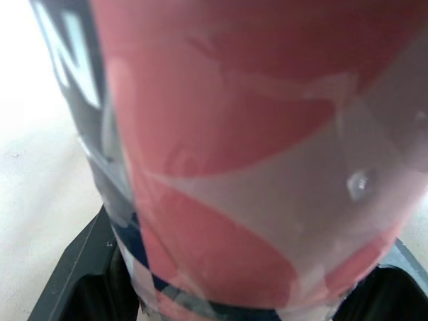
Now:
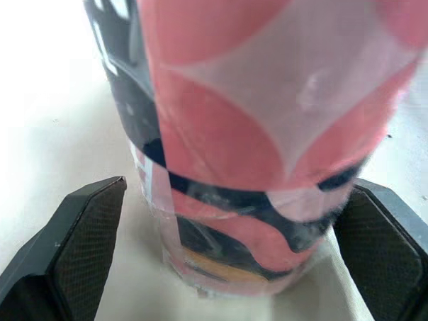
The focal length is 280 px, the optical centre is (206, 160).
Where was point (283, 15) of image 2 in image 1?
moved
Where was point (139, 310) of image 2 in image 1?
out of view
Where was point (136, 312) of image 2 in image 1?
out of view
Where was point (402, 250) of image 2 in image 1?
on the gripper
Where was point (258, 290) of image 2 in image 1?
out of view
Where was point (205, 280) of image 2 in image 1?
out of view
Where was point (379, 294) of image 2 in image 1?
on the gripper
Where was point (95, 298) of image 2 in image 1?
on the gripper
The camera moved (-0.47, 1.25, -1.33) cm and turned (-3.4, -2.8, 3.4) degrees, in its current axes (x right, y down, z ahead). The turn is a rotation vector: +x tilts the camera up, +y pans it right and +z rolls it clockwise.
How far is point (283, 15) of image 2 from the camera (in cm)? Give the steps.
Match in image 1: it moved, so can't triangulate
Depth by eye ≈ 4.2 cm
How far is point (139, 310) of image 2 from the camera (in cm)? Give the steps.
Match in image 1: out of view, so can't triangulate
Depth by eye ≈ 8.1 cm
